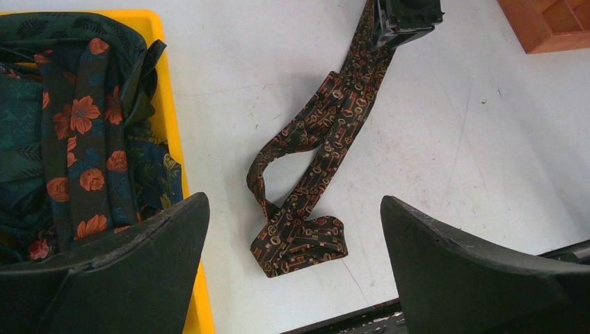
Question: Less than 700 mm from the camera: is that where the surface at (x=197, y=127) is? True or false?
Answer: True

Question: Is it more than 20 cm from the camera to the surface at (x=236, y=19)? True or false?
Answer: True

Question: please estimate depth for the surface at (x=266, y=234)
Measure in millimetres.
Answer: Approximately 324 mm

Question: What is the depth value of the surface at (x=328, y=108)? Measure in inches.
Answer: Approximately 15.0 in

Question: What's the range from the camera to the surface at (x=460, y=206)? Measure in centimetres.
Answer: Approximately 42.9 cm

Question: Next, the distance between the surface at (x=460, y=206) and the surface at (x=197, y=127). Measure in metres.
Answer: Approximately 0.380 m

